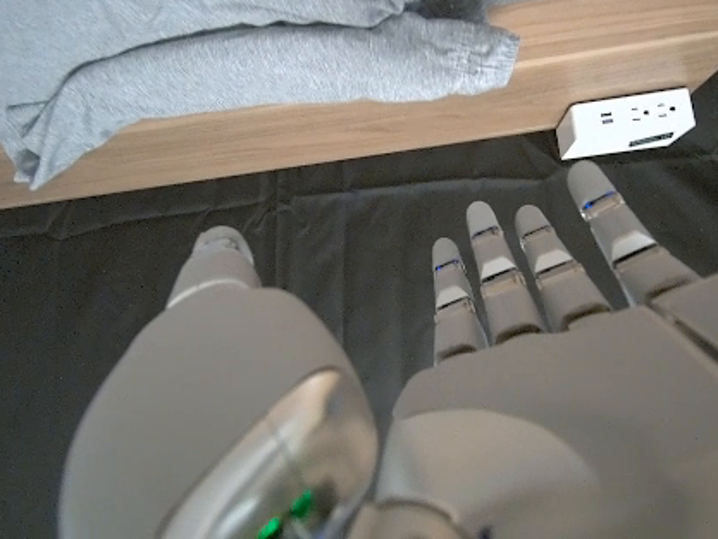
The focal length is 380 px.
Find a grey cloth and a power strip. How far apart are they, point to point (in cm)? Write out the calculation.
Grey cloth: at (71, 28), depth ≈ 27.8 cm
Power strip: at (631, 123), depth ≈ 46.6 cm
Gap in the image plane ≈ 51.8 cm
Depth gap = 46.6 − 27.8 = 18.8 cm
Total distance = √(gap in the image plane² + depth gap²) = √(51.8² + 18.8²) = 55.1 cm
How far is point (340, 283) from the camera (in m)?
0.532
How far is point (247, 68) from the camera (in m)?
0.314
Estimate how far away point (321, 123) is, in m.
0.461
